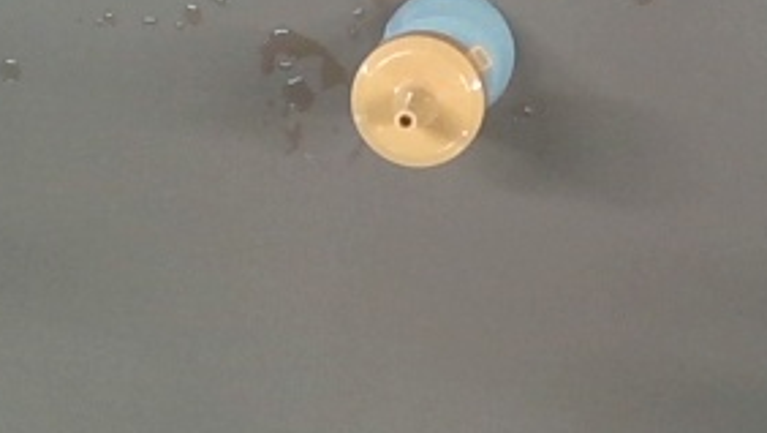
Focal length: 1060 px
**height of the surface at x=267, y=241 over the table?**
It's 0.0 cm up.

